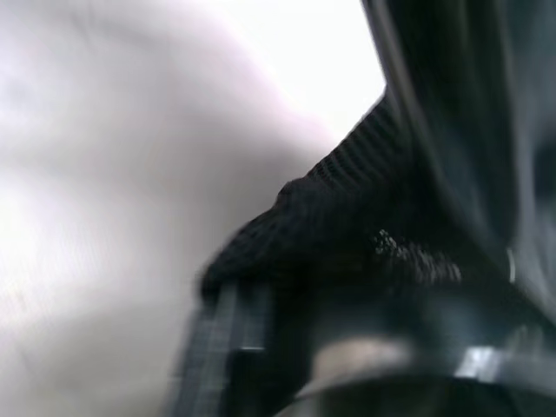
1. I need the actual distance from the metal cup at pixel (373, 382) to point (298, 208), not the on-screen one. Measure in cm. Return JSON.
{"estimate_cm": 3.6}
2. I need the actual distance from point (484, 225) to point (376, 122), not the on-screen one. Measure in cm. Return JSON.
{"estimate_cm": 3.0}
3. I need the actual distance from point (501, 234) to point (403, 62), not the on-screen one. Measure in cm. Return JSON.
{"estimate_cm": 4.0}
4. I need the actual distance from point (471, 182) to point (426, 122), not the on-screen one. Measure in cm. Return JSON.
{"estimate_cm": 1.5}
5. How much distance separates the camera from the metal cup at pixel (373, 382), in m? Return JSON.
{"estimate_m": 0.064}
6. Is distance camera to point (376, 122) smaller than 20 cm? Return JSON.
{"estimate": true}
